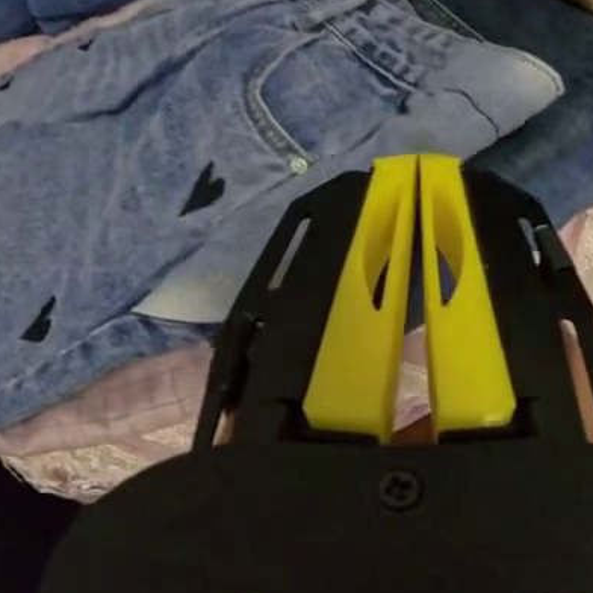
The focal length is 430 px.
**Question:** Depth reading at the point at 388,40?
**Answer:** approx. 20 inches

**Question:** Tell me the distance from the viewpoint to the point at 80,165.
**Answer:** approx. 27 inches

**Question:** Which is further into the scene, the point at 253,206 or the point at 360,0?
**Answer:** the point at 360,0

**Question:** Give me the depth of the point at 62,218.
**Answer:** approx. 25 inches

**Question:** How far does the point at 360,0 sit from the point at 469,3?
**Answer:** approx. 7 inches

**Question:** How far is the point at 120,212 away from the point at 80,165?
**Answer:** approx. 8 inches

